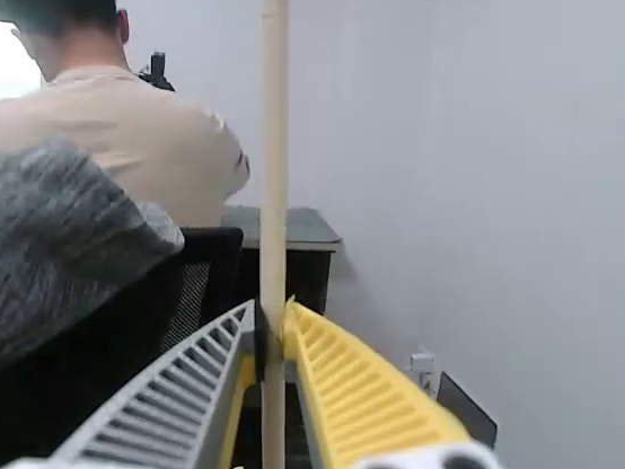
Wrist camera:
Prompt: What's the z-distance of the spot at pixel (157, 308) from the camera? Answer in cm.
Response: 54.5 cm

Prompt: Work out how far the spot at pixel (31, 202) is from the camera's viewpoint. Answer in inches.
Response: 12.5 in

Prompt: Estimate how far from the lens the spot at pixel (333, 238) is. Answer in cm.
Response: 145.7 cm

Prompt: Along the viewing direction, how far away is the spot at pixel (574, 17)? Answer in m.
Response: 0.936 m

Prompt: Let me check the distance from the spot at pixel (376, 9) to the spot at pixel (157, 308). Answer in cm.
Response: 123.3 cm

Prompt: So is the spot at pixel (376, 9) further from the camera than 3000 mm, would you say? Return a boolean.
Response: false

